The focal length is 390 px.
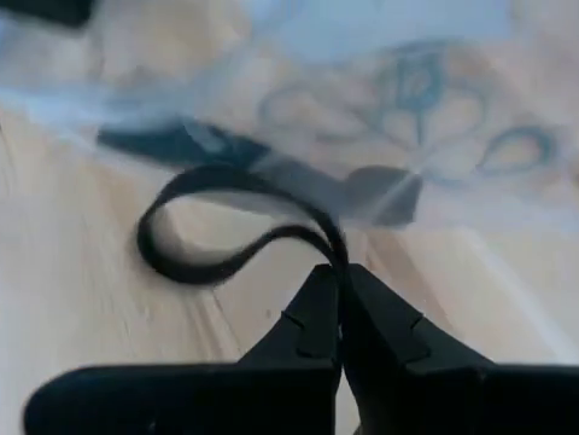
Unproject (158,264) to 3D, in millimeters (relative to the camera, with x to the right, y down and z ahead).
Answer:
(-74, 26, 225)

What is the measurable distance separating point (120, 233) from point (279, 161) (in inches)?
4.11

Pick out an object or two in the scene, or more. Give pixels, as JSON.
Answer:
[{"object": "black rubber band", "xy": [226, 230]}]

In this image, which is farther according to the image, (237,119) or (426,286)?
(237,119)

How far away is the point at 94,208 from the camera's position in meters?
0.25

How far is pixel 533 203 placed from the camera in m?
0.20

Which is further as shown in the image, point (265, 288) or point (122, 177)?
point (122, 177)

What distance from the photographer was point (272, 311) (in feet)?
0.67

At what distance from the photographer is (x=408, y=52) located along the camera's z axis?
0.26 meters

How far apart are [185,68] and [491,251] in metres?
0.23

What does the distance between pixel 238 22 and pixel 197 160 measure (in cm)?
12.1

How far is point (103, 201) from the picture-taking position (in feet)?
0.82

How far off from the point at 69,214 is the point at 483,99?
0.871 ft

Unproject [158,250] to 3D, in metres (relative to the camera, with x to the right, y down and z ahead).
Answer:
(-0.075, 0.019, 0.229)

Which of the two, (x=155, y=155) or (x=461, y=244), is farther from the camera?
(x=155, y=155)

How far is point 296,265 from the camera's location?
0.21 meters

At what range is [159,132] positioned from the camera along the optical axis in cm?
26.4

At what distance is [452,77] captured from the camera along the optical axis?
24.2cm
